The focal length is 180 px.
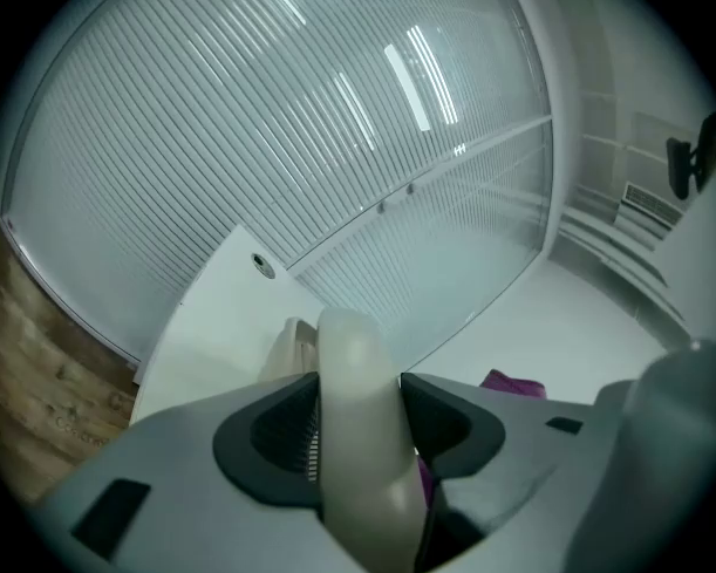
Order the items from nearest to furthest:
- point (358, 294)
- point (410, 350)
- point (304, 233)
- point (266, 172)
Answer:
point (266, 172)
point (304, 233)
point (358, 294)
point (410, 350)

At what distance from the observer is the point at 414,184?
0.46 meters

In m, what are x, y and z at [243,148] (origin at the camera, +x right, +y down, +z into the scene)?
(-0.262, -0.312, 0.303)

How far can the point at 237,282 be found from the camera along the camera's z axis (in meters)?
0.24

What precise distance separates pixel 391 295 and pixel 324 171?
51.8 cm

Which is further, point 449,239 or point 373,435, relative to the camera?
point 449,239

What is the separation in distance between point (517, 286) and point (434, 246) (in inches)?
43.22

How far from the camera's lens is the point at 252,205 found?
0.38 meters

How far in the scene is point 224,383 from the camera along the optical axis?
123mm

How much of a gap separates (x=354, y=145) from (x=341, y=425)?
1.748ft

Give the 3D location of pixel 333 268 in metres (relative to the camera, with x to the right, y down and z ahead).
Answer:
(-0.079, -0.056, 0.561)

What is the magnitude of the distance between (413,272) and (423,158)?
0.42m

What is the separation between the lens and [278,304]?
0.31 m

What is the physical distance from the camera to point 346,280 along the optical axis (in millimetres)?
604

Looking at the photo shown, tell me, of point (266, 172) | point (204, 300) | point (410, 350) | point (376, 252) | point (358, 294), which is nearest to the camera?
point (204, 300)

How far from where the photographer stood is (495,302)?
116.9cm

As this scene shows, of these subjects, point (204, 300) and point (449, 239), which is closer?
point (204, 300)

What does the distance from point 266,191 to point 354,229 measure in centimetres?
24.6

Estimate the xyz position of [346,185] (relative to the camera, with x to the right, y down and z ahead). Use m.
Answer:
(-0.033, -0.270, 0.438)

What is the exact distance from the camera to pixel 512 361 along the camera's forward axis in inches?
34.91

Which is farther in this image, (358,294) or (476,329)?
(476,329)

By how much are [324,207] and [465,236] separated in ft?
2.08

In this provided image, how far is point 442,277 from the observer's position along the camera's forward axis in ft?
2.59
